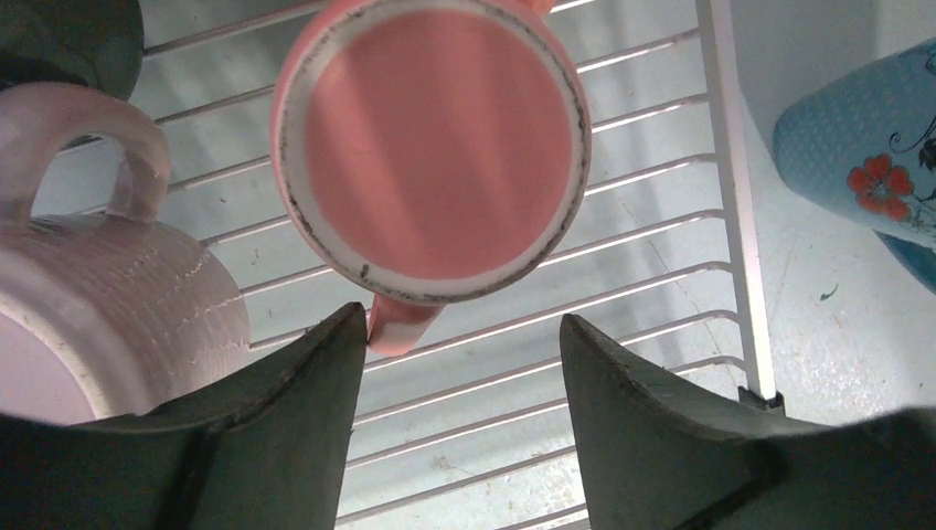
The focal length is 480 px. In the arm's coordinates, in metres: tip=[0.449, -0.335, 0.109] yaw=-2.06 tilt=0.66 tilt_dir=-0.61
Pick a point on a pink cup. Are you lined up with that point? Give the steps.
Pink cup: pixel (434, 210)
Going straight down, the gripper lands at: (450, 260)
Error right in the image ≈ -0.009 m
Error up in the image ≈ 0.039 m
Image right, in the arm's axes = (cos(yaw), sin(yaw)) = (cos(-2.06), sin(-2.06)) = (-0.470, -0.883)
Image up, in the arm's axes = (-sin(yaw), cos(yaw)) = (0.883, -0.470)
Move = error right * image right + error up * image up = -0.009 * (-0.470, -0.883) + 0.039 * (0.883, -0.470) = (0.039, -0.010) m
Goal = tip + move = (0.449, -0.335) + (0.039, -0.010) = (0.488, -0.345) m
Length of the move = sqrt(0.039^2 + (-0.010)^2) = 0.040 m
Lined up (within 0.02 m)? 0.040 >= 0.02, so no
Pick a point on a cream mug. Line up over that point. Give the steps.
Cream mug: pixel (125, 326)
Going straight down, the gripper lands at: (450, 260)
Error right in the image ≈ -0.087 m
Error up in the image ≈ 0.010 m, ignoring height (the point only appears below the landing spot because of the viewpoint)
Image right, in the arm's axes = (cos(yaw), sin(yaw)) = (cos(-2.06), sin(-2.06)) = (-0.470, -0.883)
Image up, in the arm's axes = (-sin(yaw), cos(yaw)) = (0.883, -0.470)
Move = error right * image right + error up * image up = -0.087 * (-0.470, -0.883) + 0.010 * (0.883, -0.470) = (0.050, 0.072) m
Goal = tip + move = (0.449, -0.335) + (0.050, 0.072) = (0.499, -0.263) m
Length of the move = sqrt(0.050^2 + 0.072^2) = 0.088 m
Already lined up (within 0.02 m)? 0.088 >= 0.02, so no
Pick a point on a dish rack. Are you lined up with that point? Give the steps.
Dish rack: pixel (463, 463)
Going straight down, the gripper lands at: (450, 260)
Error right in the image ≈ 0.004 m
Error up in the image ≈ -0.121 m
Image right, in the arm's axes = (cos(yaw), sin(yaw)) = (cos(-2.06), sin(-2.06)) = (-0.470, -0.883)
Image up, in the arm's axes = (-sin(yaw), cos(yaw)) = (0.883, -0.470)
Move = error right * image right + error up * image up = 0.004 * (-0.470, -0.883) + (-0.121) * (0.883, -0.470) = (-0.109, 0.053) m
Goal = tip + move = (0.449, -0.335) + (-0.109, 0.053) = (0.340, -0.282) m
Length of the move = sqrt((-0.109)^2 + 0.053^2) = 0.121 m
Lined up (within 0.02 m)? 0.121 >= 0.02, so no
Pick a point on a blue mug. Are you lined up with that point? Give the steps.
Blue mug: pixel (855, 133)
Going straight down, the gripper lands at: (450, 260)
Error right in the image ≈ 0.154 m
Error up in the image ≈ 0.059 m
Image right, in the arm's axes = (cos(yaw), sin(yaw)) = (cos(-2.06), sin(-2.06)) = (-0.470, -0.883)
Image up, in the arm's axes = (-sin(yaw), cos(yaw)) = (0.883, -0.470)
Move = error right * image right + error up * image up = 0.154 * (-0.470, -0.883) + 0.059 * (0.883, -0.470) = (-0.020, -0.164) m
Goal = tip + move = (0.449, -0.335) + (-0.020, -0.164) = (0.429, -0.499) m
Length of the move = sqrt((-0.020)^2 + (-0.164)^2) = 0.165 m
Lined up (within 0.02 m)? 0.165 >= 0.02, so no
